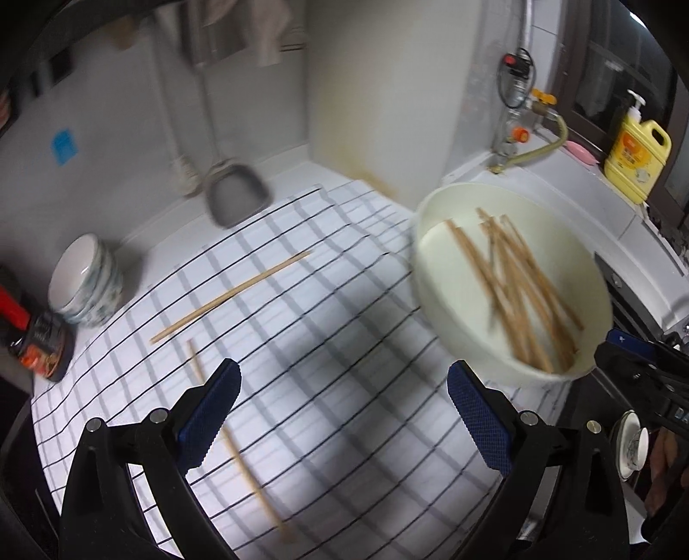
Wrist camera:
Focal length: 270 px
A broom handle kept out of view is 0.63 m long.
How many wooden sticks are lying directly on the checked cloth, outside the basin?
Two wooden sticks are lying on the cloth.
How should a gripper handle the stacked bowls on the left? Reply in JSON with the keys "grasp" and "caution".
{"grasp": "hold the rim of the top bowl gently and lift it straight up", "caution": "avoid knocking the stack, as the bowls could topple or chip"}
How far back from the lens is the spot at 359,309? No need to be exact. Reply in plain English.
Roughly 297 millimetres.
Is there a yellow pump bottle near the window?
Yes, there is.
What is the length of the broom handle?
The broom handle is 0.63 m long.
